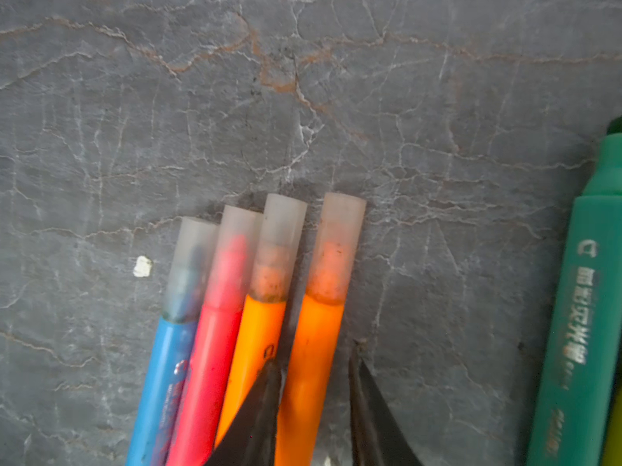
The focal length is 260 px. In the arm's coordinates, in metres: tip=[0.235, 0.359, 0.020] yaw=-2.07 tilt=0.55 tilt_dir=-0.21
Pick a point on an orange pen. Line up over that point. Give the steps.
Orange pen: at (316, 335)
Where the gripper would land: (309, 374)
Gap right in the image ≈ 0.004 m
Gap up in the image ≈ 0.014 m
Image right, in the arm's axes = (cos(yaw), sin(yaw)) = (cos(-2.07), sin(-2.07)) = (-0.479, -0.878)
Image up, in the arm's axes = (-sin(yaw), cos(yaw)) = (0.878, -0.479)
Move = gap right × image right + gap up × image up = 0.004 × (-0.479, -0.878) + 0.014 × (0.878, -0.479) = (0.010, -0.010) m
New position = tip + move = (0.235, 0.359) + (0.010, -0.010) = (0.245, 0.349) m
Distance to move = √(0.010² + (-0.010)²) = 0.014 m
Lined up before the move (within 0.02 m)? 0.014 < 0.02, so yes
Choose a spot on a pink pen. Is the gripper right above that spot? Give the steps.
Pink pen: at (194, 432)
Where the gripper would land: (309, 374)
Gap right in the image ≈ -0.040 m
Gap up in the image ≈ -0.020 m
Image right, in the arm's axes = (cos(yaw), sin(yaw)) = (cos(-2.07), sin(-2.07)) = (-0.479, -0.878)
Image up, in the arm's axes = (-sin(yaw), cos(yaw)) = (0.878, -0.479)
Move = gap right × image right + gap up × image up = -0.040 × (-0.479, -0.878) + (-0.020) × (0.878, -0.479) = (0.002, 0.045) m
New position = tip + move = (0.235, 0.359) + (0.002, 0.045) = (0.237, 0.404) m
Distance to move = √(0.002² + 0.045²) = 0.045 m
Lined up (within 0.02 m)? 0.045 ≥ 0.02, so no
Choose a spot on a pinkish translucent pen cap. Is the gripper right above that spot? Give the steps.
Pinkish translucent pen cap: at (285, 209)
Where the gripper would land: (309, 374)
Gap right in the image ≈ -0.007 m
Gap up in the image ≈ 0.055 m
Image right, in the arm's axes = (cos(yaw), sin(yaw)) = (cos(-2.07), sin(-2.07)) = (-0.479, -0.878)
Image up, in the arm's axes = (-sin(yaw), cos(yaw)) = (0.878, -0.479)
Move = gap right × image right + gap up × image up = -0.007 × (-0.479, -0.878) + 0.055 × (0.878, -0.479) = (0.052, -0.020) m
New position = tip + move = (0.235, 0.359) + (0.052, -0.020) = (0.287, 0.339) m
Distance to move = √(0.052² + (-0.020)²) = 0.056 m
Lined up (within 0.02 m)? 0.056 ≥ 0.02, so no
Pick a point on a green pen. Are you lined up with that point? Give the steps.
Green pen: at (607, 211)
Where the gripper would land: (309, 374)
Gap right in the image ≈ 0.094 m
Gap up in the image ≈ 0.053 m
Image right, in the arm's axes = (cos(yaw), sin(yaw)) = (cos(-2.07), sin(-2.07)) = (-0.479, -0.878)
Image up, in the arm's axes = (-sin(yaw), cos(yaw)) = (0.878, -0.479)
Move = gap right × image right + gap up × image up = 0.094 × (-0.479, -0.878) + 0.053 × (0.878, -0.479) = (0.002, -0.108) m
New position = tip + move = (0.235, 0.359) + (0.002, -0.108) = (0.237, 0.251) m
Distance to move = √(0.002² + (-0.108)²) = 0.108 m
Lined up (within 0.02 m)? 0.108 ≥ 0.02, so no
